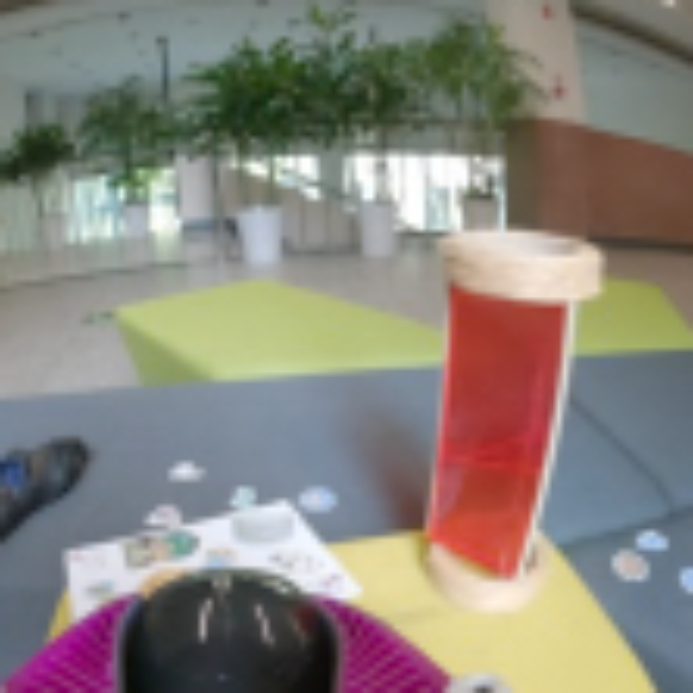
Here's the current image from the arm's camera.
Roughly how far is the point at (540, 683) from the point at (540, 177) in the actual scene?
Around 482.2 cm.
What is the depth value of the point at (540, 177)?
Looks like 449.9 cm.
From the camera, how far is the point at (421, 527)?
About 52.7 cm from the camera.
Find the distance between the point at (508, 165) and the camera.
The depth is 482.6 cm.
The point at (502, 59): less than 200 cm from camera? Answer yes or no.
No.
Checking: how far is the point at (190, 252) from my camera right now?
Roughly 463.8 cm.
